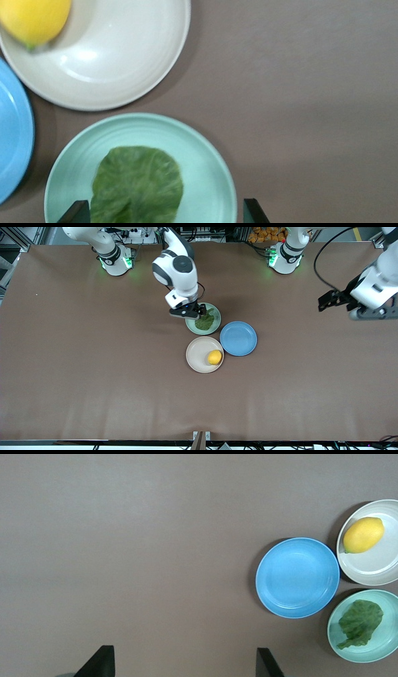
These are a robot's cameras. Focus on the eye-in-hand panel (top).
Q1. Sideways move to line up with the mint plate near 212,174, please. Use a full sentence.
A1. The off-center distance of the mint plate near 212,174 from the gripper centerline is 4 cm right.

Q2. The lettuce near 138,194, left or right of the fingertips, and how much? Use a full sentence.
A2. The off-center distance of the lettuce near 138,194 from the gripper centerline is 3 cm left.

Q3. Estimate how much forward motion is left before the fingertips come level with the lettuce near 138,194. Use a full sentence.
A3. Depth-wise, along the approach, the lettuce near 138,194 lies in front of the fingers by 10 cm.

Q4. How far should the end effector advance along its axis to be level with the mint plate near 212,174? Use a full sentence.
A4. Along the gripper's pointing direction, the mint plate near 212,174 lies ahead of the fingertips by 10 cm.

